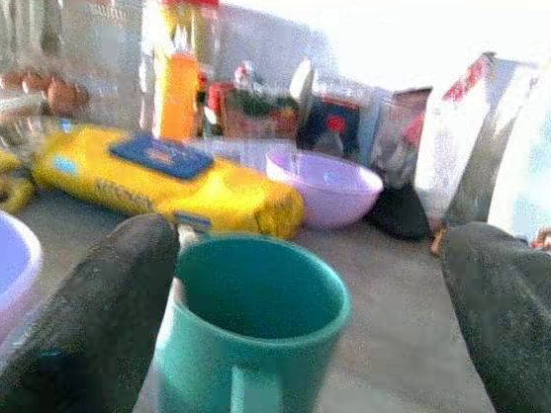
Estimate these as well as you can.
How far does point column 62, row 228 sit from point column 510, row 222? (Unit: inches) 14.7in
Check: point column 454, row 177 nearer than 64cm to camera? yes
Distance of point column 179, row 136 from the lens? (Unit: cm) 53.9cm
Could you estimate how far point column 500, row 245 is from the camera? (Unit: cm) 7.9cm
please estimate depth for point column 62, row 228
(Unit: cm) 35.6cm
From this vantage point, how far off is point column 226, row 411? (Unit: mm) 148mm
